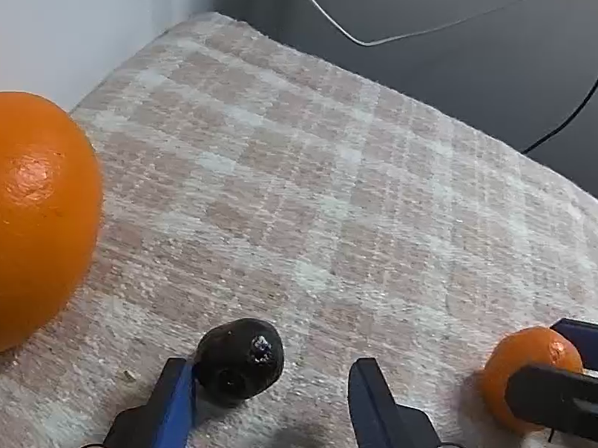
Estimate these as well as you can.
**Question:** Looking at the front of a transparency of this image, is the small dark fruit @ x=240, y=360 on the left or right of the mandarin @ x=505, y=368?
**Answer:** left

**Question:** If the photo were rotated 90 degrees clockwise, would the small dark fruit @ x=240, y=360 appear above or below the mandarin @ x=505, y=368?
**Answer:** above

